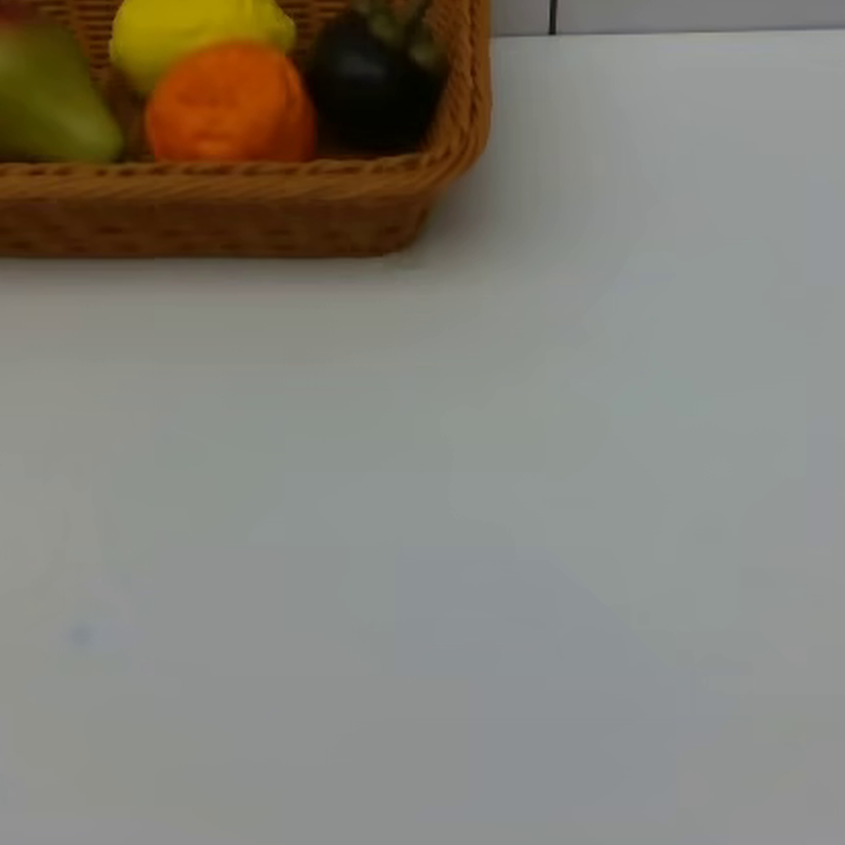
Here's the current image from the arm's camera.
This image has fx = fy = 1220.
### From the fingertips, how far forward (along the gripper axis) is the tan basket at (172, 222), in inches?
16.2 in

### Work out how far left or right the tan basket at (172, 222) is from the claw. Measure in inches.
Left by 4.1 in

